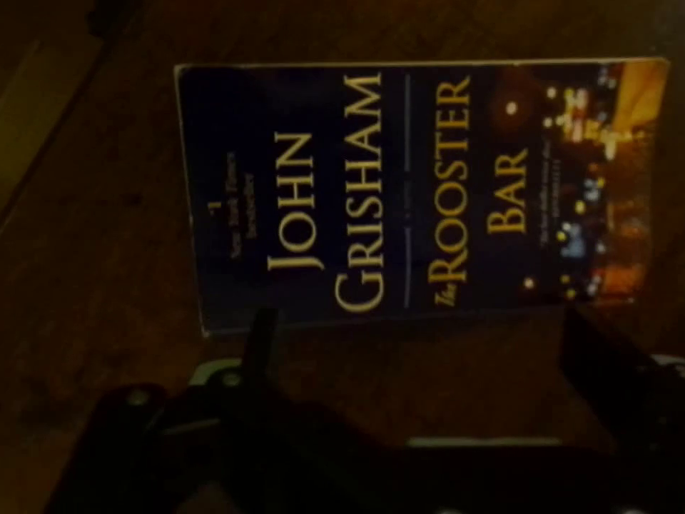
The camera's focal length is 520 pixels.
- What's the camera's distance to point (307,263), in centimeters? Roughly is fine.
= 21
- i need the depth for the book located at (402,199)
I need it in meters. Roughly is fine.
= 0.21
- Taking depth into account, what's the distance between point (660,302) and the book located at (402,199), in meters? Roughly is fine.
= 0.16
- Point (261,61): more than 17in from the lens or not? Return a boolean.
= False
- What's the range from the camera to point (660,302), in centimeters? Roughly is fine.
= 27
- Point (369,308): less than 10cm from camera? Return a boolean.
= False
